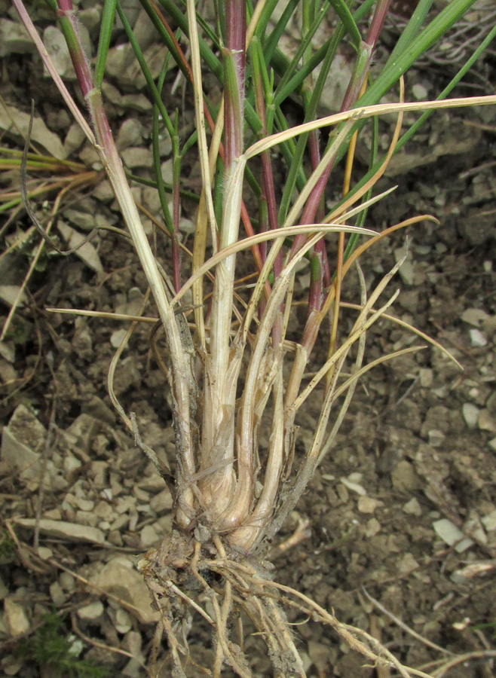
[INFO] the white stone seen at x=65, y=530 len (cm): 2.5
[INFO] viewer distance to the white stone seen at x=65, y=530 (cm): 16.6
